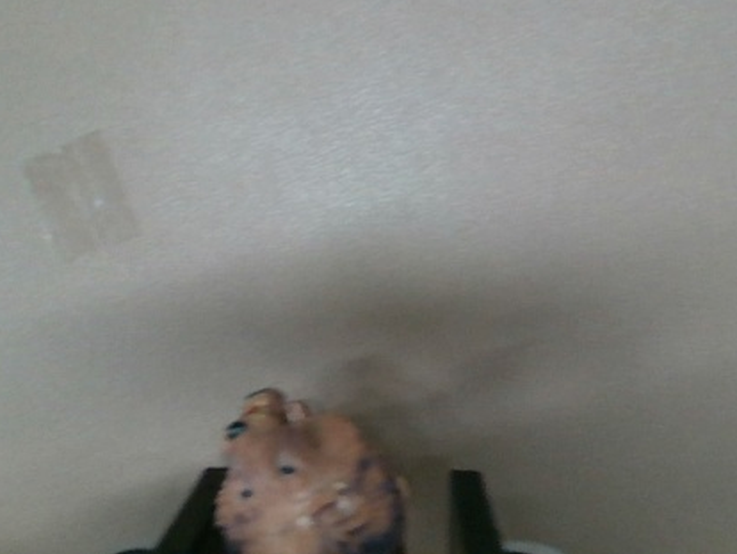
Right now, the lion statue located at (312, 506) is 5.5 centimetres from the gripper tips.
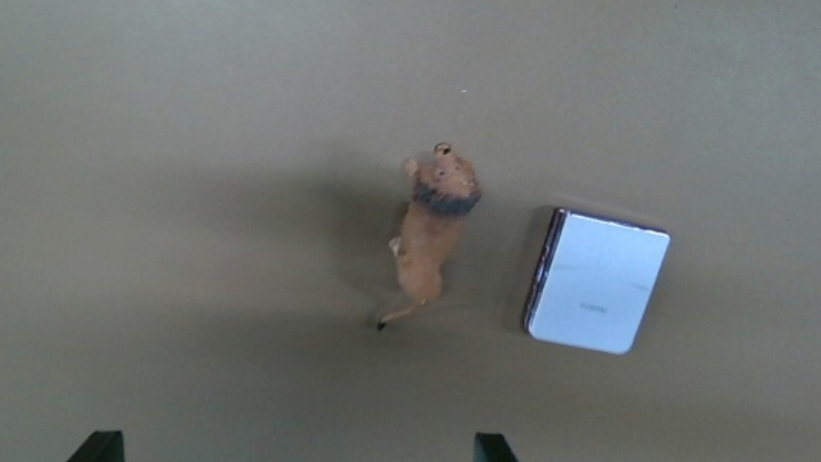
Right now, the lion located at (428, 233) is 18.0 centimetres from the gripper tips.
